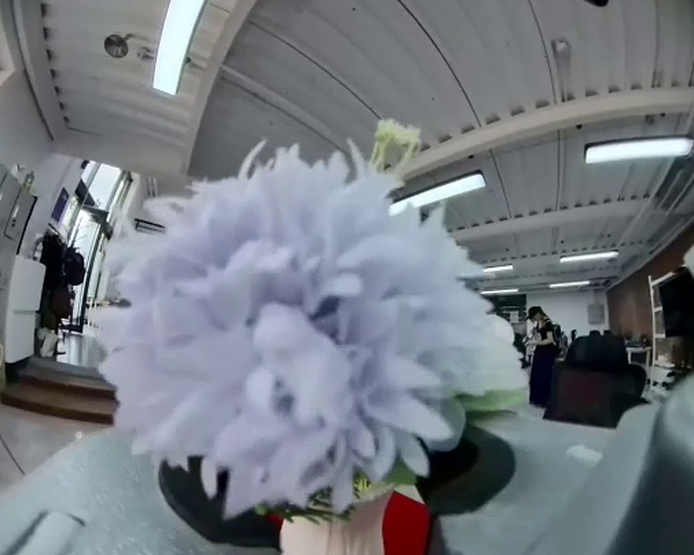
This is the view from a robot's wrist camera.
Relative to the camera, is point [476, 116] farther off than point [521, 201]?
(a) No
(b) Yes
a
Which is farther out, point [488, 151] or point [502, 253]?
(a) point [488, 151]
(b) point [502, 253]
b
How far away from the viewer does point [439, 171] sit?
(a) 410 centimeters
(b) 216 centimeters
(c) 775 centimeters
b
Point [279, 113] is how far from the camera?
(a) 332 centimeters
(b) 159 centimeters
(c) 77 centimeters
b
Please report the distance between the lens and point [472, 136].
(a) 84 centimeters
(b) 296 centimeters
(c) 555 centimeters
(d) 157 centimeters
d
